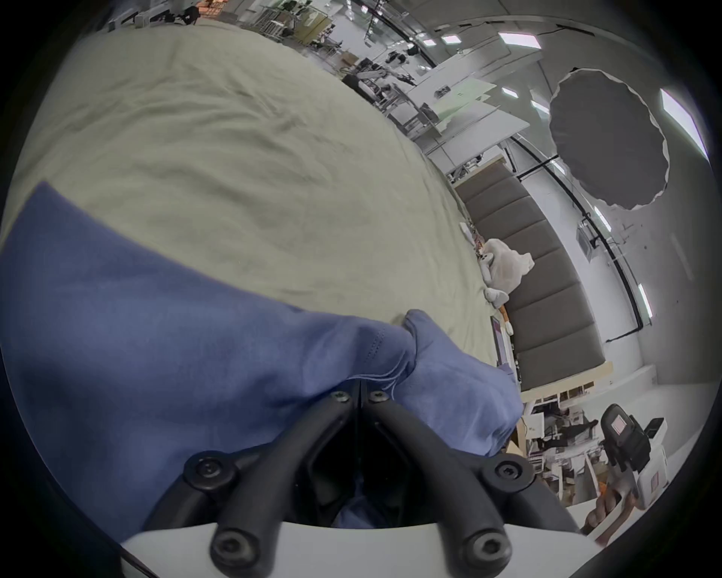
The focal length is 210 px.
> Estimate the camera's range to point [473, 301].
40.3 centimetres
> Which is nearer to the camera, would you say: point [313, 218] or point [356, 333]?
point [356, 333]
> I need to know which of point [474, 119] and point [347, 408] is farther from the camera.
point [474, 119]
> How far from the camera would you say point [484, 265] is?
64.5 centimetres
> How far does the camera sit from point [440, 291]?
29.0 centimetres
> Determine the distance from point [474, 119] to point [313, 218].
389.8 centimetres
